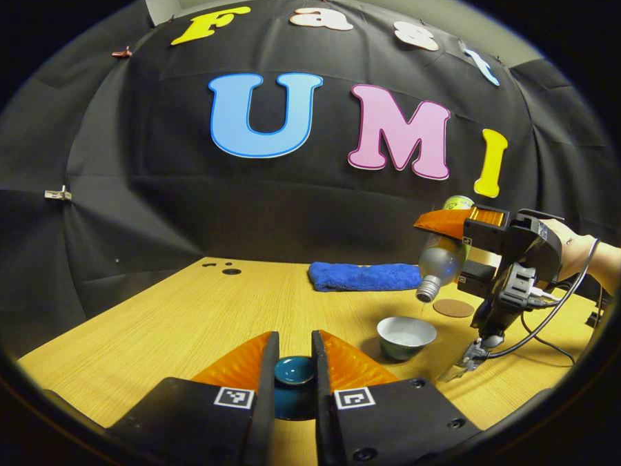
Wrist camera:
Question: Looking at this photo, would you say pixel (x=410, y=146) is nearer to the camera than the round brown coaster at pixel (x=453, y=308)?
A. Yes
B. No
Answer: B. No

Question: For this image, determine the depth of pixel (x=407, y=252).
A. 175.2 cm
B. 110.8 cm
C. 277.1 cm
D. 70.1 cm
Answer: D. 70.1 cm

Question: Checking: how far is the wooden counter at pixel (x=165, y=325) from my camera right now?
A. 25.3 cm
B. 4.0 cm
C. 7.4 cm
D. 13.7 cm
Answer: A. 25.3 cm

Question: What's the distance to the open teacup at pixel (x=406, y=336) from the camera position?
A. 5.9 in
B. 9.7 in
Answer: B. 9.7 in

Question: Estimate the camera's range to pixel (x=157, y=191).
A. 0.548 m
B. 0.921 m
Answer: A. 0.548 m

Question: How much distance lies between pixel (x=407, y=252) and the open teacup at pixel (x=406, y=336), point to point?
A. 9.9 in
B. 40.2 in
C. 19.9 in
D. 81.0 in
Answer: C. 19.9 in

